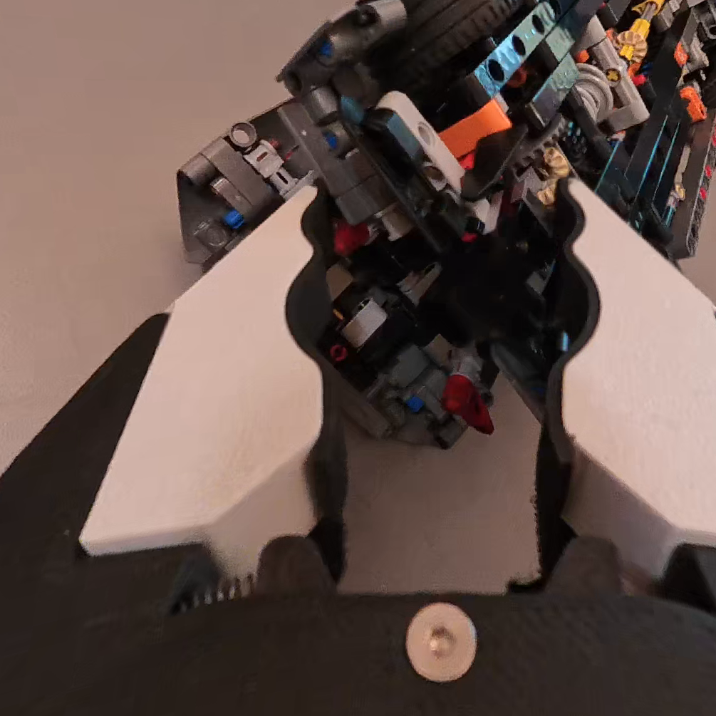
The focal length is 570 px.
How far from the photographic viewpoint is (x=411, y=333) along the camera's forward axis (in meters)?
0.151

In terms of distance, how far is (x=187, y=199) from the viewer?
161 millimetres

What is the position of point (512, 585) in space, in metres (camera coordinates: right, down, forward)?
(0.055, 0.074, 0.208)

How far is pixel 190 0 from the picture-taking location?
199 millimetres

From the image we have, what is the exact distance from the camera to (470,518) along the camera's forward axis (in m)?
0.208

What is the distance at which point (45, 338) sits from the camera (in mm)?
175

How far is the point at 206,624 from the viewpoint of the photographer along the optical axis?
0.059 metres

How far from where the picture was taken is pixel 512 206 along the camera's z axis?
128 millimetres

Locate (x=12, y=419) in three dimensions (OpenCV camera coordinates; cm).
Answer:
(-8.6, 1.2, 17.0)

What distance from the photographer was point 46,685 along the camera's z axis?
0.062 metres

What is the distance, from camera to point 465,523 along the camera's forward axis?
0.207 metres
